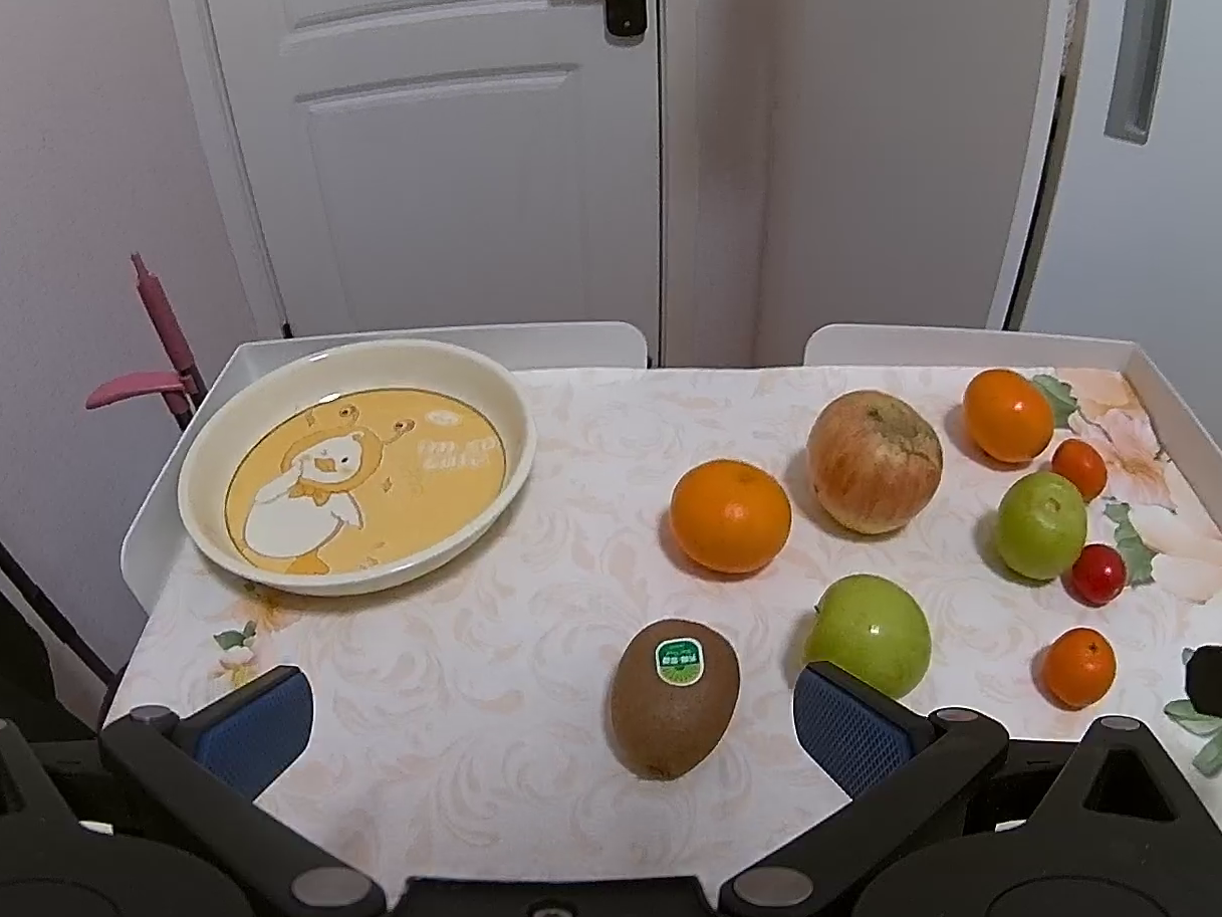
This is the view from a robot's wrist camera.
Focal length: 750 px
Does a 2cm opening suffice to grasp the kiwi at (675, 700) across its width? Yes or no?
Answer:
No
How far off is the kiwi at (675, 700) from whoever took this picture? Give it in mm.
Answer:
About 279mm
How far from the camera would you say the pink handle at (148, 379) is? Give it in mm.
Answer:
About 608mm
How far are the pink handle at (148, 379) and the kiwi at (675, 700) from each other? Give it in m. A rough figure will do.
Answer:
About 0.57m
